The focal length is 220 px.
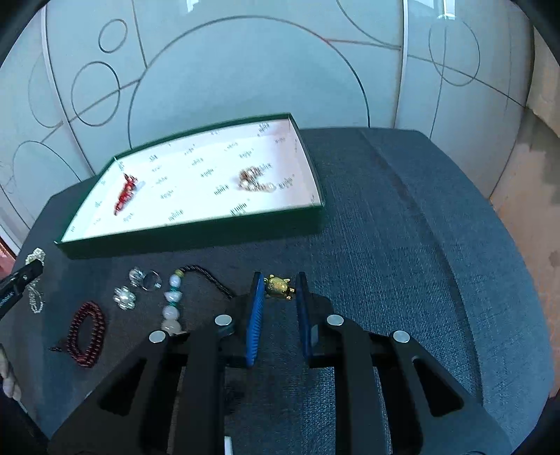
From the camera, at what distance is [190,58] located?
25.5cm

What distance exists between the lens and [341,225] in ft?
0.621

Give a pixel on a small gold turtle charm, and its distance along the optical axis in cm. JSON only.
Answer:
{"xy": [278, 287], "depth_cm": 12.1}

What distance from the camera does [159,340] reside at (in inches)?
2.42

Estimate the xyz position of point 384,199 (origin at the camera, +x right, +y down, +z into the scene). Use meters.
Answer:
(0.111, -0.028, 0.207)

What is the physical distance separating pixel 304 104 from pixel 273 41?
5.22 inches

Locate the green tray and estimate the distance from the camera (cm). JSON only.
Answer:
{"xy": [196, 238], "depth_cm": 17.4}

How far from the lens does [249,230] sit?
0.172 m

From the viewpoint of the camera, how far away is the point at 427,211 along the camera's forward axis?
0.627ft

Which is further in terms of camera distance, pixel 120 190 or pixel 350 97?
pixel 350 97

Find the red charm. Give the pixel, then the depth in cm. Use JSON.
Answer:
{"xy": [126, 193], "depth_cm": 24.2}

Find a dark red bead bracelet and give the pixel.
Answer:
(88, 333)

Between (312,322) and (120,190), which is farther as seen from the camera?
(120,190)

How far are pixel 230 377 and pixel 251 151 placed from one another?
0.271 metres

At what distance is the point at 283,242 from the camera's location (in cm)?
18.2

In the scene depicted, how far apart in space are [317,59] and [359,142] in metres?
0.165

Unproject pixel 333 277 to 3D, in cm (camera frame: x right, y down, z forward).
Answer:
(4.1, 3.8, 15.7)

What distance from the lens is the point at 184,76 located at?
278mm

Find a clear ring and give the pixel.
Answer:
(145,278)

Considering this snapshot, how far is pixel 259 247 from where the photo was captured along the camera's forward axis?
0.180 meters

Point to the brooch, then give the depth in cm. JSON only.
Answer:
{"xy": [254, 180], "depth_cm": 24.1}

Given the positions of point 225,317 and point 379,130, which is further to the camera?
point 379,130

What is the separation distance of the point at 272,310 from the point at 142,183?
0.274m
